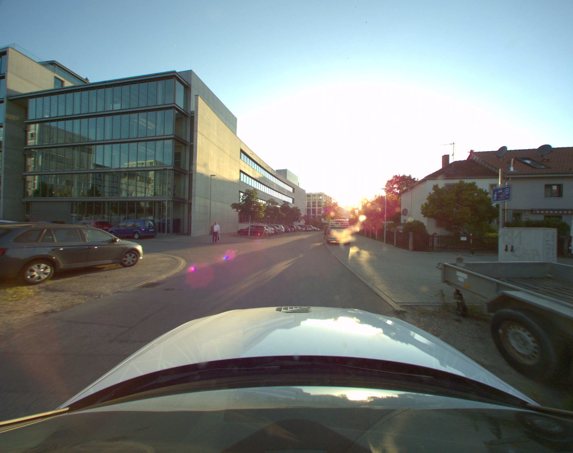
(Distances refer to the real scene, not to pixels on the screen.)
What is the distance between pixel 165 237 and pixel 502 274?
2337cm

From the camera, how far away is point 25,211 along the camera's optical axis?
28741 millimetres

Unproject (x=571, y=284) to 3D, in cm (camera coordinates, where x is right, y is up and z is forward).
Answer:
(423, -88, 323)

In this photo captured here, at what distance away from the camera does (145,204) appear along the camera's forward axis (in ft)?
81.9

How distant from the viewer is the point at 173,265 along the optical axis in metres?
8.26

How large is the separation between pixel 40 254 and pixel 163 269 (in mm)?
2881

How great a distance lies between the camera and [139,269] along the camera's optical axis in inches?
290

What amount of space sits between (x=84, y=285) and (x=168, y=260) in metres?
4.10

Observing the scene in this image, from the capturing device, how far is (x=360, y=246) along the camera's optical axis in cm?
1573

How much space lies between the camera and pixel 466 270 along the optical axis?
3.66 m

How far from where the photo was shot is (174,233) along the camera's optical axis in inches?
950

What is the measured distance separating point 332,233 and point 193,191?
15.5m

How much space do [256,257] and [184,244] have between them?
334 inches

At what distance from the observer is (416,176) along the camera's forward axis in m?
50.9

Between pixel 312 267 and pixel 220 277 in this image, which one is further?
pixel 312 267

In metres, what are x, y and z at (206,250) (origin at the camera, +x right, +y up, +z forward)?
(-5.17, -1.55, 13.22)

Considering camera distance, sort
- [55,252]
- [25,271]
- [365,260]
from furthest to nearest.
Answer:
1. [365,260]
2. [55,252]
3. [25,271]

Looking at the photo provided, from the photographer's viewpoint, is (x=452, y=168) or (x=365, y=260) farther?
(x=452, y=168)

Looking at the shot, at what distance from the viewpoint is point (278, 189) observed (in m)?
56.8

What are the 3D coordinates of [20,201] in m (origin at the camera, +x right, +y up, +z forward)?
(-39.08, 3.43, 31.01)

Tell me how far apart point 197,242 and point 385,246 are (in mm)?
14788

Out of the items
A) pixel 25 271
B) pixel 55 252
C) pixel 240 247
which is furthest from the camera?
pixel 240 247

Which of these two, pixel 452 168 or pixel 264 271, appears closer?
pixel 264 271
